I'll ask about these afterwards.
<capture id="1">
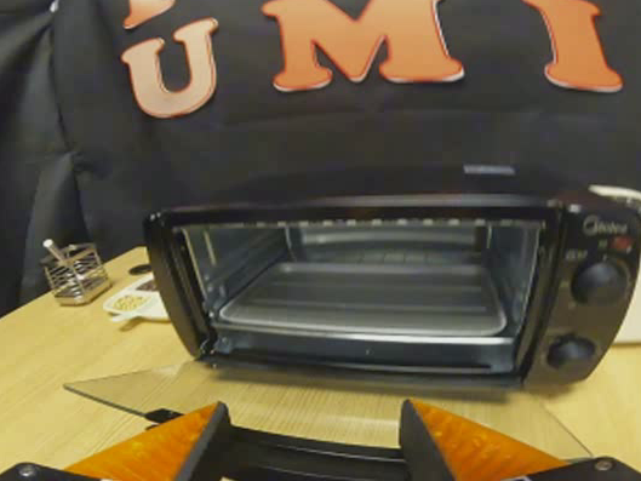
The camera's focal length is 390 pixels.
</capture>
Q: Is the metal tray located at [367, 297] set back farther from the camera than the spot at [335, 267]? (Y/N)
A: N.
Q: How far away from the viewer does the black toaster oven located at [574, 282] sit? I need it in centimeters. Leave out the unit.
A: 20
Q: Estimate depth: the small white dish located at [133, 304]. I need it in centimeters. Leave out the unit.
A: 55
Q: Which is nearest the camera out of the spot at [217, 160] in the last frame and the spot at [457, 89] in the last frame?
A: spot at [457, 89] in the last frame
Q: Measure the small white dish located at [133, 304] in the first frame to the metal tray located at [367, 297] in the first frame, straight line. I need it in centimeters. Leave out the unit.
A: 39
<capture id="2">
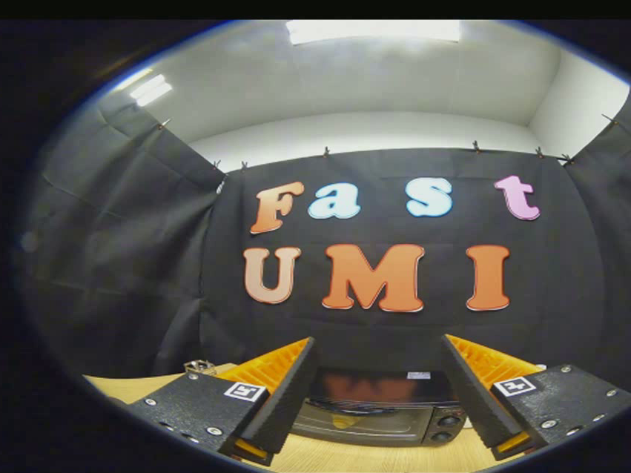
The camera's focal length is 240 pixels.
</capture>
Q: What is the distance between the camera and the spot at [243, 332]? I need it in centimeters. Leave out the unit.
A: 99
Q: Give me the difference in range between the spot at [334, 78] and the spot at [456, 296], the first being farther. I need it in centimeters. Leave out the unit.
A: 118
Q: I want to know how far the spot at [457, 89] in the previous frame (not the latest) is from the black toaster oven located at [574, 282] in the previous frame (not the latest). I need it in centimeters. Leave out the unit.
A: 61
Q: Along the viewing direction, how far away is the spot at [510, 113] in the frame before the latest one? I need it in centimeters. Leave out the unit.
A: 65
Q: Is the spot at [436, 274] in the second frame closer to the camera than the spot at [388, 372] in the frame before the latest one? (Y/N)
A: N.
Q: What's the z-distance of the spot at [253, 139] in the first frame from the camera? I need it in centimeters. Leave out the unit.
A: 86
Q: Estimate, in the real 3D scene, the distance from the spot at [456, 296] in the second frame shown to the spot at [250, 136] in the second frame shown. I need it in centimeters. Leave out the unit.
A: 267
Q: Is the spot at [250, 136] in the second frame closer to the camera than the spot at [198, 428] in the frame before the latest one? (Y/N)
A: N.
